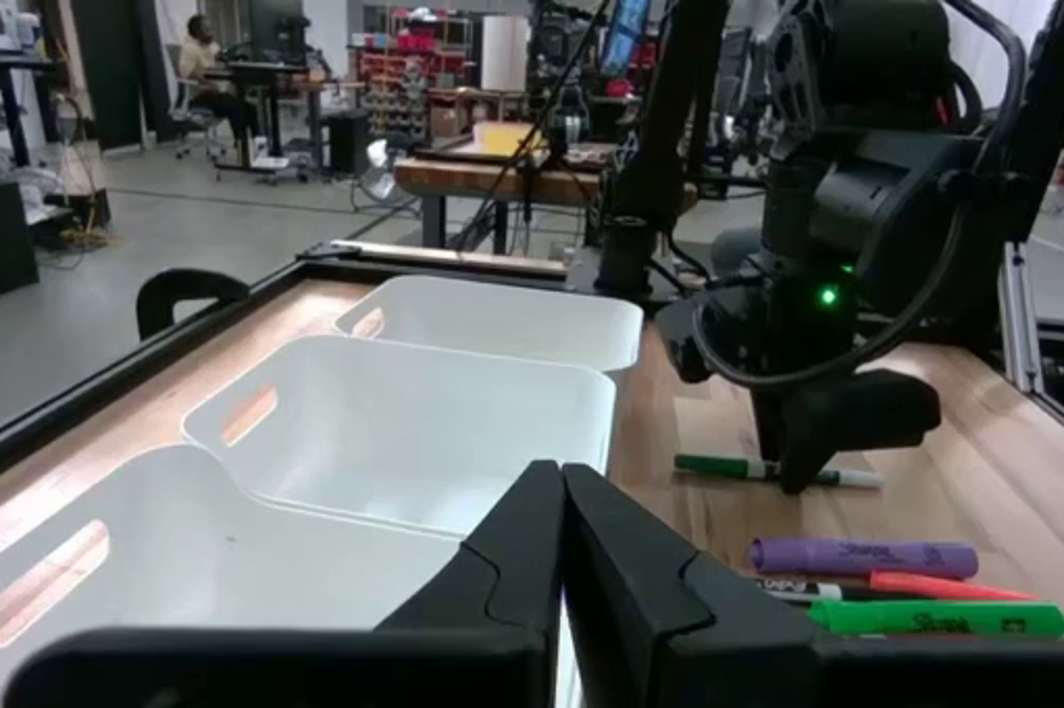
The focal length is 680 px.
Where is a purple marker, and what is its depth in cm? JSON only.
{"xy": [781, 554], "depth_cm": 35.3}
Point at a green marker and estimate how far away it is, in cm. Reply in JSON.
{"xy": [888, 617], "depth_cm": 31.3}
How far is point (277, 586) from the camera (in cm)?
30.2
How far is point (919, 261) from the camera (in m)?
0.282
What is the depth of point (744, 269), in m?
0.385
